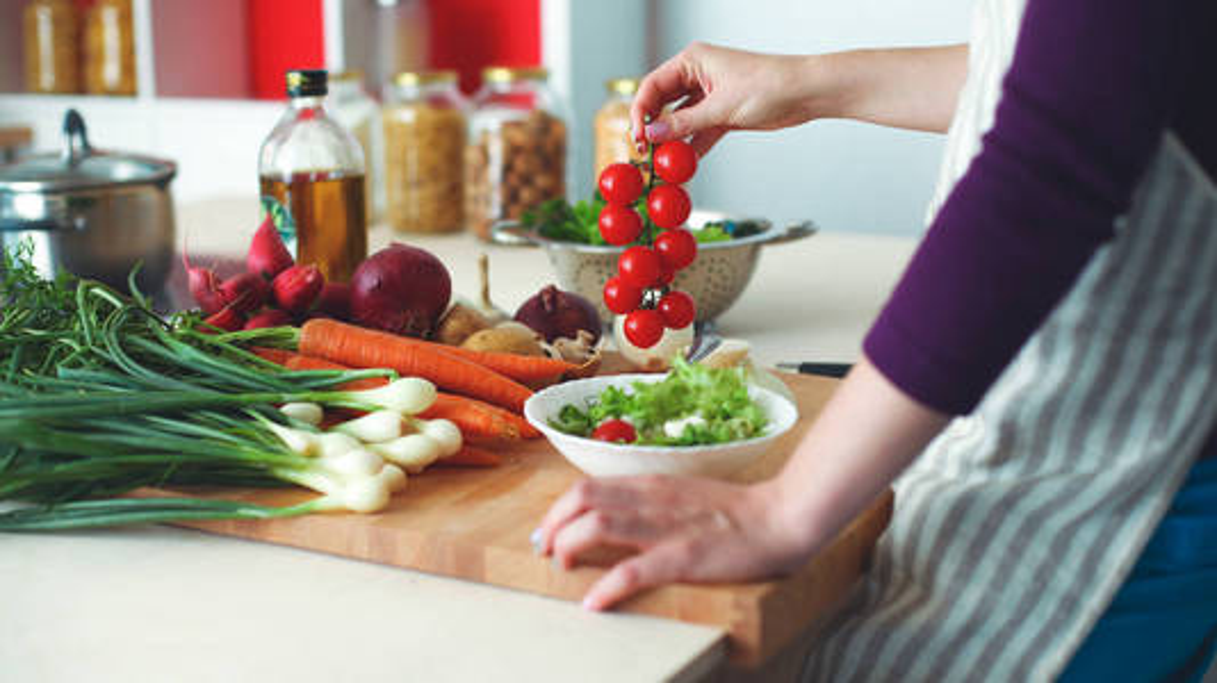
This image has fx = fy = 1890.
Tell me if the glass jar with lid at x=513, y=146 would slide into a 200 mm opening without touching the sides.
Yes
Estimate the actual length of the glass jar with lid at x=513, y=146.
About 197 mm
What's the biggest dimension of the white ceramic bowl?
About 152 mm
I'd like the distance from the camera to the wooden cutting board.
About 1115 mm
